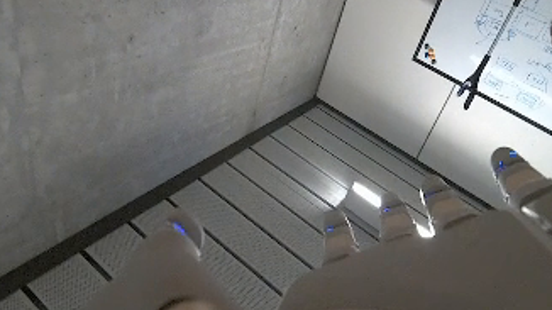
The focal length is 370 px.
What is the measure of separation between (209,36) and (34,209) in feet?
2.829

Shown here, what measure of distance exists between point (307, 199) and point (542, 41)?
4.478 ft

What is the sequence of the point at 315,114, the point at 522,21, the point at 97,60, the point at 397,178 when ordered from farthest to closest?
the point at 315,114 > the point at 397,178 > the point at 522,21 > the point at 97,60

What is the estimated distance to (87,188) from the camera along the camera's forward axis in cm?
153.1

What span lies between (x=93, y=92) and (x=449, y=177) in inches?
82.54

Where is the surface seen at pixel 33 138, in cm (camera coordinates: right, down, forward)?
(-73.3, -5.0, 124.7)

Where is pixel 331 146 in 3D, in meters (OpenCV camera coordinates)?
(0.375, -0.053, 2.432)

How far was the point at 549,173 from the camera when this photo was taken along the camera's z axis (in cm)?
203.0

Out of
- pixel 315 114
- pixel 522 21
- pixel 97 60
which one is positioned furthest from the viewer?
pixel 315 114

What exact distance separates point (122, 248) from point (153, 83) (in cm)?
61.9

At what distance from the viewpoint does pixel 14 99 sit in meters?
1.141

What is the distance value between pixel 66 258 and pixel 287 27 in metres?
1.430

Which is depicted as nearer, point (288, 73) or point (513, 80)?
point (513, 80)

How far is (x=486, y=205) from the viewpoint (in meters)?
2.303

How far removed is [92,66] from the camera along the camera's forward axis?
1.276 m

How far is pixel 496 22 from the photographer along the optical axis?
1.740 m

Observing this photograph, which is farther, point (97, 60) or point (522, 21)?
point (522, 21)

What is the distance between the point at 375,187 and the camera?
2216 millimetres

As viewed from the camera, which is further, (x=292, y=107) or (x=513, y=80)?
(x=292, y=107)

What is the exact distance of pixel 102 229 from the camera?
64.64 inches

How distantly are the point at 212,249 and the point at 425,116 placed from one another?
156.7cm

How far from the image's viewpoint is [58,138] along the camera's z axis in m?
1.318

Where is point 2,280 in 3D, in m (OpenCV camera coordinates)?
(-0.922, 0.392, 1.420)
